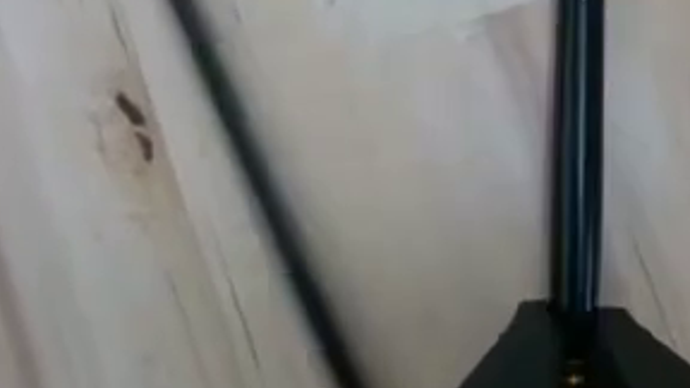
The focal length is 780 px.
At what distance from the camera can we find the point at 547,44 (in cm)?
9.4

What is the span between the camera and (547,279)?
3.65 inches

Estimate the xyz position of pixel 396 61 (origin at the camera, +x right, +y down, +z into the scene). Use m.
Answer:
(0.007, -0.016, 0.097)

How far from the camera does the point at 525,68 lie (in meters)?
0.094

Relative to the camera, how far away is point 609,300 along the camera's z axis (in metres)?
0.091

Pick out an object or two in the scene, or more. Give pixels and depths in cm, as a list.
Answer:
- dark handle [576, 135]: 9.1 cm
- thin dark paintbrush [576, 39]: 9.1 cm

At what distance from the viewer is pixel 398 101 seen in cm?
9.7

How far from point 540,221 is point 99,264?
0.054 meters

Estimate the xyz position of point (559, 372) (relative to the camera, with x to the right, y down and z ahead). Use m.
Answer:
(0.023, 0.019, 0.082)

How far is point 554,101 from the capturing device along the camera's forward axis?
3.67 inches

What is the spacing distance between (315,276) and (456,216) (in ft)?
0.062

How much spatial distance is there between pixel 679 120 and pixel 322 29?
0.045 metres

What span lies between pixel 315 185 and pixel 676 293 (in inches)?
1.83

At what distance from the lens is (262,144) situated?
0.327 ft

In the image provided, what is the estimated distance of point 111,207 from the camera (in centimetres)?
10.3
